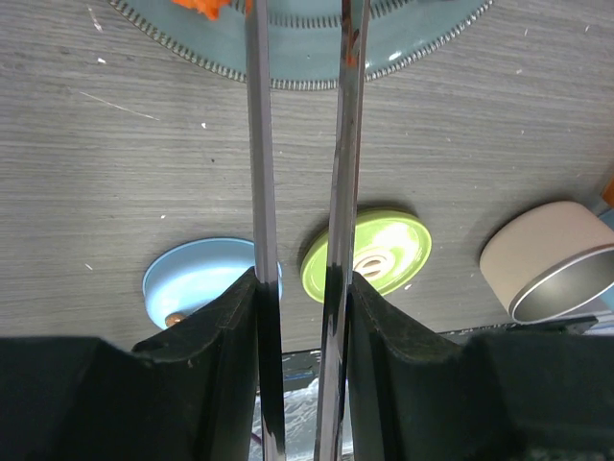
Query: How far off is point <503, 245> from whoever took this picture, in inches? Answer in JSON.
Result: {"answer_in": 13.7}
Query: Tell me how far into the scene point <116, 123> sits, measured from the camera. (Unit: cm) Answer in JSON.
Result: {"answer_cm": 19.4}
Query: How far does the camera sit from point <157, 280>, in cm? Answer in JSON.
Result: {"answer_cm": 26.8}
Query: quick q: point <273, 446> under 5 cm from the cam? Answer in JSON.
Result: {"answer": false}
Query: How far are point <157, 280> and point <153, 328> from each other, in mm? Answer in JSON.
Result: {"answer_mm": 92}
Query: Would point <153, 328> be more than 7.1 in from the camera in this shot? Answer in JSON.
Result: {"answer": true}
